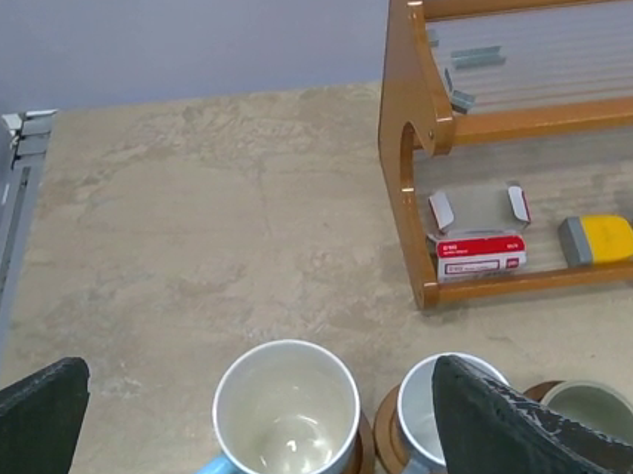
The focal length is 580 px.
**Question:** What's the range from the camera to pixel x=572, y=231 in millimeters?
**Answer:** 483

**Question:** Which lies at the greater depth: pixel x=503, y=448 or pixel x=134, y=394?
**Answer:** pixel x=134, y=394

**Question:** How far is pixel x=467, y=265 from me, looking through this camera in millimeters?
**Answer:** 458

